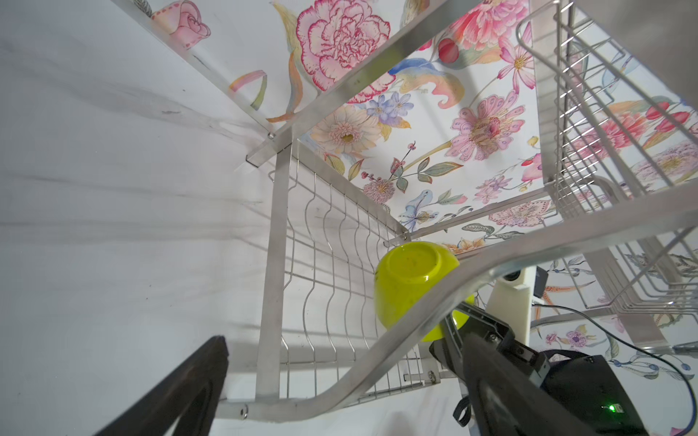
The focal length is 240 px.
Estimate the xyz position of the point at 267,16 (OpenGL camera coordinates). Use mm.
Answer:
(-102, 240, -321)

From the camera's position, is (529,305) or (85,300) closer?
(85,300)

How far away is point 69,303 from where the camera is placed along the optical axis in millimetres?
166

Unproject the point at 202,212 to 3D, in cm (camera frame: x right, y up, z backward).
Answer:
(-15.3, 0.0, -26.1)

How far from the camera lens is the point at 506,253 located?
4.41 inches

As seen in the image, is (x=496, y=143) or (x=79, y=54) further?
(x=496, y=143)

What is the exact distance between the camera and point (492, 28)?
0.34 metres

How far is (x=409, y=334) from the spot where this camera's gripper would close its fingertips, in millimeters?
49

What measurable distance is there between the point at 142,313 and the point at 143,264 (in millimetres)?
37

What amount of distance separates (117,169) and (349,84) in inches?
8.85

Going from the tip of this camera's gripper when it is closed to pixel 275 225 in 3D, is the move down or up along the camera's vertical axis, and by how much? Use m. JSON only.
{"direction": "up", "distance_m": 0.038}

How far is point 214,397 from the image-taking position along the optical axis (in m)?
0.09

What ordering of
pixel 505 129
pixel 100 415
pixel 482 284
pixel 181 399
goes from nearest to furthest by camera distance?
pixel 181 399
pixel 482 284
pixel 100 415
pixel 505 129

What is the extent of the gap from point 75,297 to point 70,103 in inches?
5.86

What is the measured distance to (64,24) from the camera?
217mm

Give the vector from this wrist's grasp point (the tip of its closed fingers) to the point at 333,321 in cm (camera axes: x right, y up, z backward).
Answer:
(-1.7, -10.0, -26.9)

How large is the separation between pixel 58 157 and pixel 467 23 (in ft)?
1.52

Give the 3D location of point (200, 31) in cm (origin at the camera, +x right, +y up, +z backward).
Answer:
(-19.5, 22.7, -32.8)

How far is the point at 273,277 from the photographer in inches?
9.24

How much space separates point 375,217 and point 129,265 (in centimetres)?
40.1

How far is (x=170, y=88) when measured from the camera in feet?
0.92

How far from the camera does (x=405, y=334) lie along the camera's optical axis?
0.13 m

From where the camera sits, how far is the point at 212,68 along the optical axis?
36.4cm

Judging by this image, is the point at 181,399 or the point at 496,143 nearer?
the point at 181,399

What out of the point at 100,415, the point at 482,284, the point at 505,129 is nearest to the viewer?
the point at 482,284

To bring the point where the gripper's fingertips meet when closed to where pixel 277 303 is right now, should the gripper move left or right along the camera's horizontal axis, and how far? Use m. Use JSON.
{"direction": "left", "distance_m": 0.060}

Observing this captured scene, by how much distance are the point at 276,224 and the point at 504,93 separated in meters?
0.43
